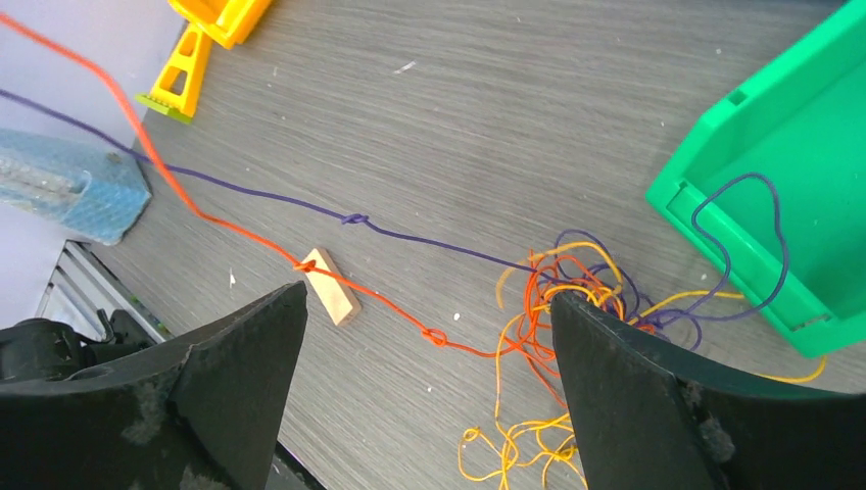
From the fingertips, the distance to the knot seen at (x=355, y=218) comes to 28.1 cm.
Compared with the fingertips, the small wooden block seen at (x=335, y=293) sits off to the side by 8.7 cm left.
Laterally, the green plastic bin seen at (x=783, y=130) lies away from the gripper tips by 21.7 cm right.
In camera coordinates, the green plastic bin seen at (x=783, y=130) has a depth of 26.9 cm.
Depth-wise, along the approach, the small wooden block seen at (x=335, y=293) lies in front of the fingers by 13.7 cm.
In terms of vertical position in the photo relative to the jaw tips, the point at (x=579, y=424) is further down.
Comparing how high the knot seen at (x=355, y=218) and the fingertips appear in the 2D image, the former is higher.
